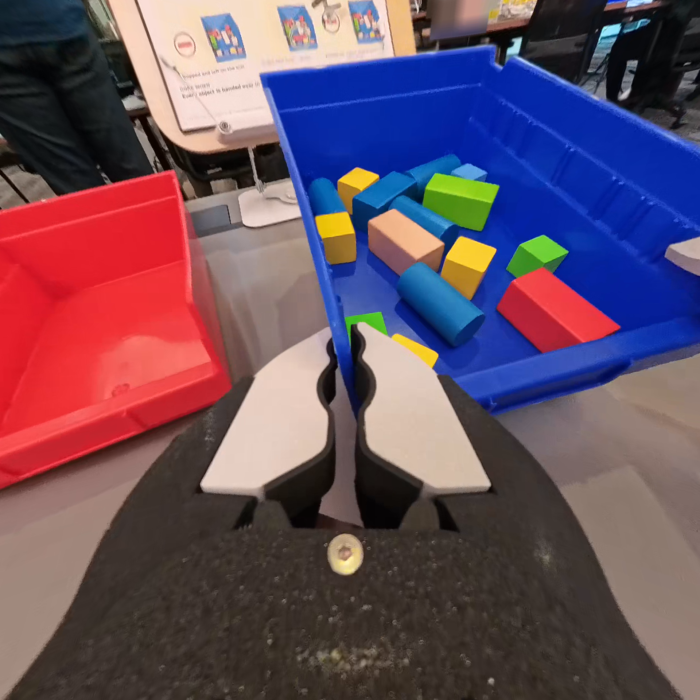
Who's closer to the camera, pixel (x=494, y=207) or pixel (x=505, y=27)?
pixel (x=494, y=207)

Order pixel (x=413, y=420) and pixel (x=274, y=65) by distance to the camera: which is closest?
pixel (x=413, y=420)

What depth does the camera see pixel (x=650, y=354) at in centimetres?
13.7

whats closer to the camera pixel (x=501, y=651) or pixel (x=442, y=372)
pixel (x=501, y=651)

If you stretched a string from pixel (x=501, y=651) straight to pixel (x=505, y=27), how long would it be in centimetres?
300.0

